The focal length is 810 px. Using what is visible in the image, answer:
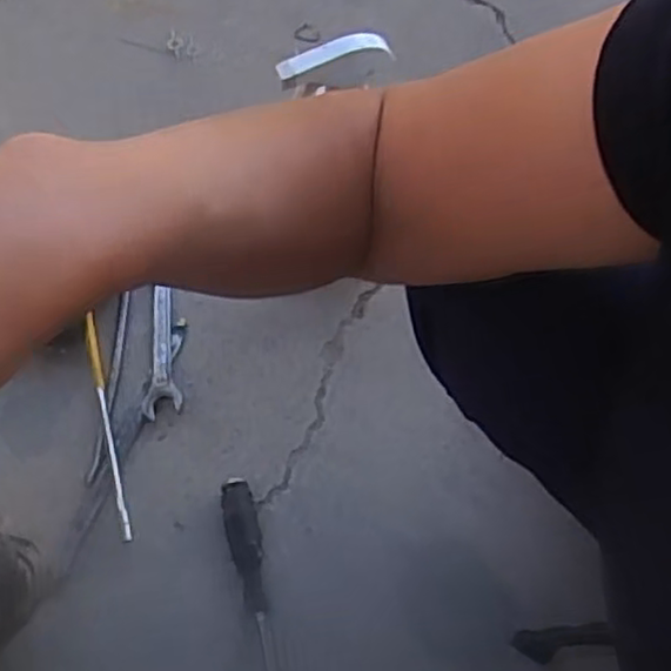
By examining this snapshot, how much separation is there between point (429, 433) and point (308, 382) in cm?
12.2

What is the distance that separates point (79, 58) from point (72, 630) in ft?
2.097

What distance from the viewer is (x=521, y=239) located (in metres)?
0.343

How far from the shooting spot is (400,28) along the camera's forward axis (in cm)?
96.3

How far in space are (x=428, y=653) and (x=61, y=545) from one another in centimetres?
33.5

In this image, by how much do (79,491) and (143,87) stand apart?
48.7 cm

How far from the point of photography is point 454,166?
0.340 metres

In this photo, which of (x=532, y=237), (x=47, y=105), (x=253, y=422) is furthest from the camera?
(x=47, y=105)

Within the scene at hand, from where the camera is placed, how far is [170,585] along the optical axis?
723 mm

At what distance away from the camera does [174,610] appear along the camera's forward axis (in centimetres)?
71.4

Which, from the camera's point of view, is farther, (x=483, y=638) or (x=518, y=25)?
(x=518, y=25)

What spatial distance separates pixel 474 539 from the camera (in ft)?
2.417

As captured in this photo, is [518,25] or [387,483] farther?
[518,25]

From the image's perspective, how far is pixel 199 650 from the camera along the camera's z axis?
2.307 ft

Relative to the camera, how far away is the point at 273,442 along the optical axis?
0.775 meters

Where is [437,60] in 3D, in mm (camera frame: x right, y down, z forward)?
(118, -328, 979)

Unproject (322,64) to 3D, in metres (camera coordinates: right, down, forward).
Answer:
(-0.010, -0.193, 0.572)

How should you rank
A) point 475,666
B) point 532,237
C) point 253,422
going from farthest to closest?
point 253,422 > point 475,666 > point 532,237

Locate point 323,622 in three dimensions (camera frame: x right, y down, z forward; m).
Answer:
(-0.013, 0.248, 0.716)

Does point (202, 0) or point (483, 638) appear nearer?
point (483, 638)

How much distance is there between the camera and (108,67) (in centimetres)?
92.6

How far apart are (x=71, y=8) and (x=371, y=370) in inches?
22.95

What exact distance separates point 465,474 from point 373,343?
147 mm
